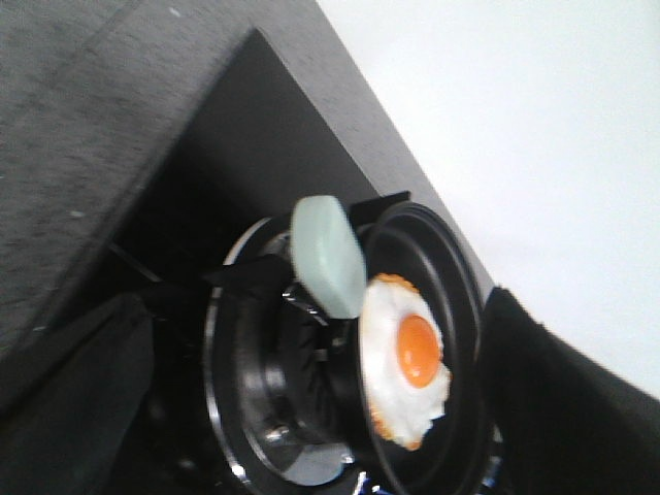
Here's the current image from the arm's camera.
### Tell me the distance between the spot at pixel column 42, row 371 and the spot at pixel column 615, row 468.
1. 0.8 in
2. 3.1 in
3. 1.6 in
2. 3.1 in

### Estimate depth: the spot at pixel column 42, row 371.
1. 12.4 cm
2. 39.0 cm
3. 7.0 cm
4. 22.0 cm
3. 7.0 cm

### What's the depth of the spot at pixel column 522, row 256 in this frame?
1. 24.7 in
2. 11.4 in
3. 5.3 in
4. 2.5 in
1. 24.7 in

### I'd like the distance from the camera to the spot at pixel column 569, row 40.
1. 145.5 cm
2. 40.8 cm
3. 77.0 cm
2. 40.8 cm

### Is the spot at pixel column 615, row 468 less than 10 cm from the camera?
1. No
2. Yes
2. Yes

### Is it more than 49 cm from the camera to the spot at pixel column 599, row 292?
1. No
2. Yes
2. Yes

